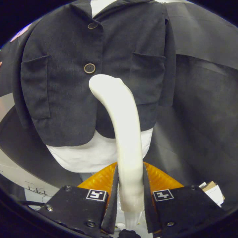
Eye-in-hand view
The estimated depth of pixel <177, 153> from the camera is 24 inches.
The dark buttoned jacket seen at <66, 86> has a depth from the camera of 6 inches.
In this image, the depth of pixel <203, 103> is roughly 14 inches.
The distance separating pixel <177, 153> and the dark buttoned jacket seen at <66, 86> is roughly 29 inches.
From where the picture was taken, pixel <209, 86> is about 12 inches away.
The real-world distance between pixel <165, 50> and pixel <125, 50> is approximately 4 inches.
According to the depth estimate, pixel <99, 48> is 6 inches from the camera.
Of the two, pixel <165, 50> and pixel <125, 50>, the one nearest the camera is pixel <125, 50>.
